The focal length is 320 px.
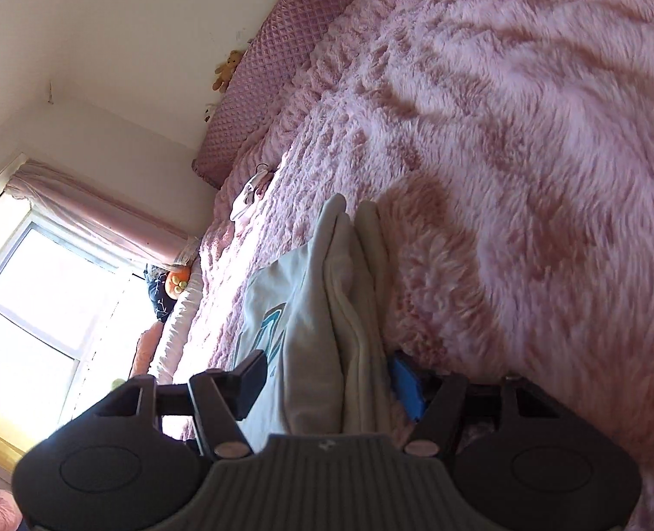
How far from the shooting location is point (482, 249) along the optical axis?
0.123 meters

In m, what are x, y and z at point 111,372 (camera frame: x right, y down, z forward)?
(-1.538, 0.746, 1.835)

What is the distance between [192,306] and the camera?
1597 millimetres

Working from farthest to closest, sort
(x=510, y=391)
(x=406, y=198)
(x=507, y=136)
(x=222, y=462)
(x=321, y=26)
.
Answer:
(x=321, y=26) > (x=406, y=198) > (x=507, y=136) > (x=510, y=391) > (x=222, y=462)

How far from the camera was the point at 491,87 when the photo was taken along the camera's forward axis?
15.8 centimetres

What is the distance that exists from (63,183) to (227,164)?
1163 millimetres

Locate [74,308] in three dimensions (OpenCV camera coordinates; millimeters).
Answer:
(-1910, 298, 1883)

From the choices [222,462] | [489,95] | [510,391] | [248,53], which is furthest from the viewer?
[248,53]

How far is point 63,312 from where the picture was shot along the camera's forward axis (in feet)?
5.914

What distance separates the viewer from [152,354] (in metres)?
1.679

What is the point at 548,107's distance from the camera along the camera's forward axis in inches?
4.30

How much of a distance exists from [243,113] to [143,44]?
1.030 meters

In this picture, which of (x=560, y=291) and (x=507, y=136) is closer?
(x=560, y=291)

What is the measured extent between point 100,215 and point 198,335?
113.3cm

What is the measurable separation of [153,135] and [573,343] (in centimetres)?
275.8

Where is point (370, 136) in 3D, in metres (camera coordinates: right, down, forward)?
(0.046, -0.139, 0.328)

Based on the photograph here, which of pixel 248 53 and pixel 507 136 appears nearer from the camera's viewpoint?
pixel 507 136

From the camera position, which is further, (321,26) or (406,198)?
(321,26)

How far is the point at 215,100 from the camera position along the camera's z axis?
200.8 cm

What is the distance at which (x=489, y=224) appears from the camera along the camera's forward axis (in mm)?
125

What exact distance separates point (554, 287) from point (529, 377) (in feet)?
0.101

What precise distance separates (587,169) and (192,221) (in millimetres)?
2116

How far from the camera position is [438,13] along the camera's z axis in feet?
1.104
